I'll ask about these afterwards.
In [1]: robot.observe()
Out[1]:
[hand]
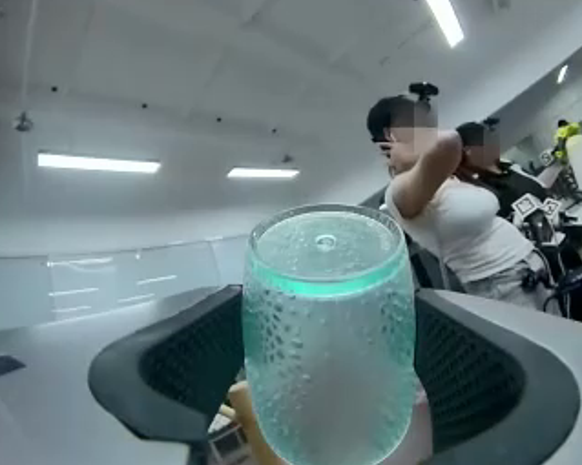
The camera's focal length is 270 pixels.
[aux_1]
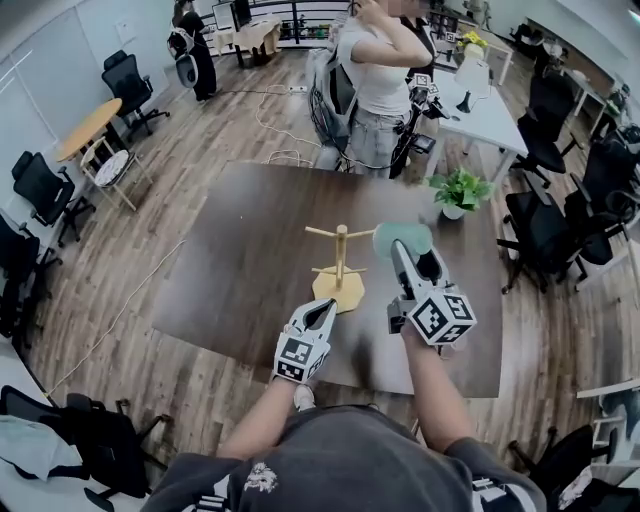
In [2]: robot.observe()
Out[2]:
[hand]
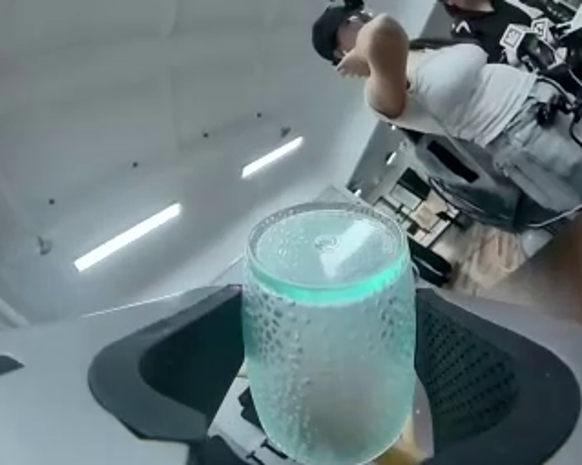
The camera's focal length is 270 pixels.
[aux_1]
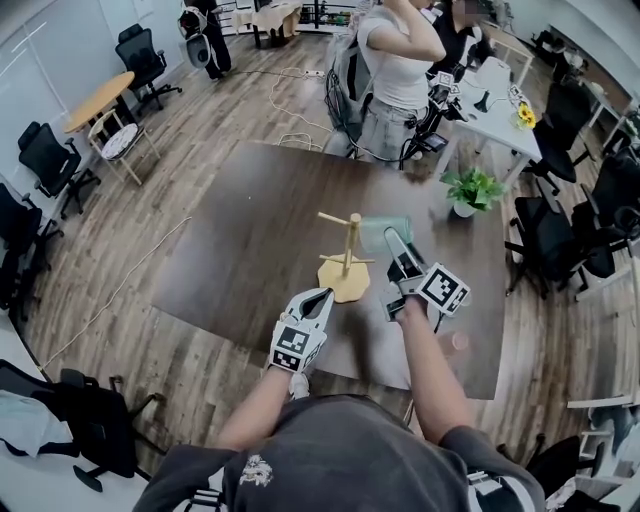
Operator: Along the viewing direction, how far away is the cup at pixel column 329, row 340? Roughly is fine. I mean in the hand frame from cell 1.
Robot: 8 cm
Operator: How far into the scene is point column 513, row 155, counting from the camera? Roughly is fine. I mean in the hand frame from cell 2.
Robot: 44 cm
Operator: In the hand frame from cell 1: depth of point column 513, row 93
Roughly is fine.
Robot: 275 cm
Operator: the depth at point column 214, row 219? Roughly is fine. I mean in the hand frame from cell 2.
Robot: 426 cm
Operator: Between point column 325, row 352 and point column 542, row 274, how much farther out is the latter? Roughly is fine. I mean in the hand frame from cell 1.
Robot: 49 cm
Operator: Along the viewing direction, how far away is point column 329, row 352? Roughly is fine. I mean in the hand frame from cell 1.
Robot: 8 cm
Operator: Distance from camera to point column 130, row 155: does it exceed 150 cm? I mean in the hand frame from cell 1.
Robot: yes
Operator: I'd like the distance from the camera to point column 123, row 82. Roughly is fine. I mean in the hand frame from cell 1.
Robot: 253 cm
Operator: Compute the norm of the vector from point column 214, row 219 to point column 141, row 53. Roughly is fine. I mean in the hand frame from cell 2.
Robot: 257 cm
